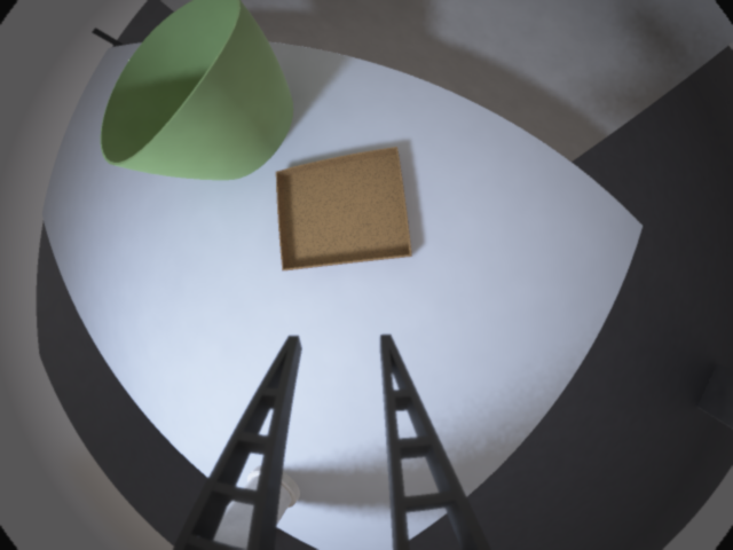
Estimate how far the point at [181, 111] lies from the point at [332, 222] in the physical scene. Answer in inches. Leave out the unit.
7.9
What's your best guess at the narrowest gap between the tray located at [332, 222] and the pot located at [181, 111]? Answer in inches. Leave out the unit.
1.1
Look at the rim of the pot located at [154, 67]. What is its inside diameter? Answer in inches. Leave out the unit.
8.4
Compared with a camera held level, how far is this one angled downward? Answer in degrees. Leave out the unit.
79
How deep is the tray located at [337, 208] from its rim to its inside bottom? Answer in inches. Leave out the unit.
0.7
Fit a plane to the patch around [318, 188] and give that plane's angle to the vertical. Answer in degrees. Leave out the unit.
90
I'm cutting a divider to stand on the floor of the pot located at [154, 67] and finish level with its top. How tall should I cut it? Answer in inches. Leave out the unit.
6.8
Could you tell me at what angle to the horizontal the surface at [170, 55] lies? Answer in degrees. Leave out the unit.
85
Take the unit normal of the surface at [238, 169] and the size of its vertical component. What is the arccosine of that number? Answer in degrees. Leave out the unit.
78
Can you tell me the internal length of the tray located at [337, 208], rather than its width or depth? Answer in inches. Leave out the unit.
5.6
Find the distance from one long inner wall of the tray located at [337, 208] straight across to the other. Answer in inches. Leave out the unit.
4.6
